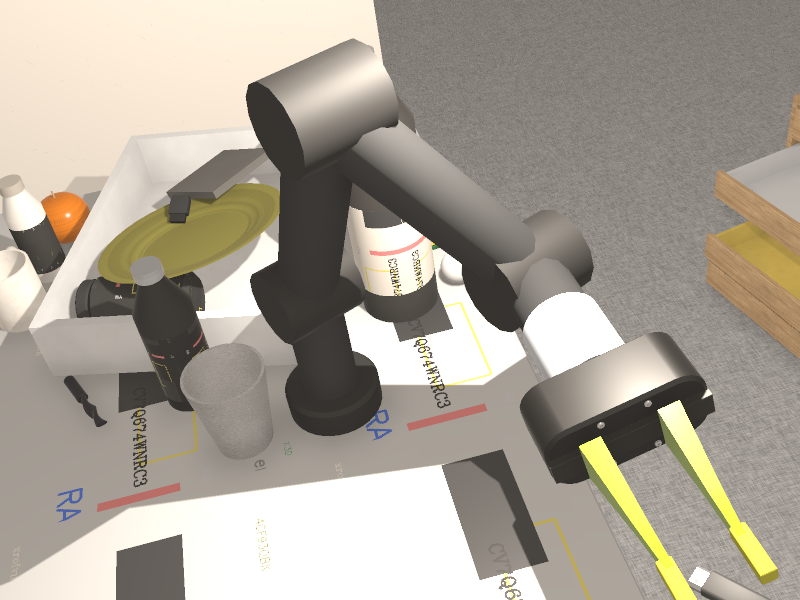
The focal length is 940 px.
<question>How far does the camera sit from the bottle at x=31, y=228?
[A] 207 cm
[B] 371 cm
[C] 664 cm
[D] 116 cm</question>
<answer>[D]</answer>
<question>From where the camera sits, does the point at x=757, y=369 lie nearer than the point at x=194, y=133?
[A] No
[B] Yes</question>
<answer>[A]</answer>
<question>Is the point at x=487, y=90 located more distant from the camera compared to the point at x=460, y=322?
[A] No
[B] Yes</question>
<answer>[B]</answer>
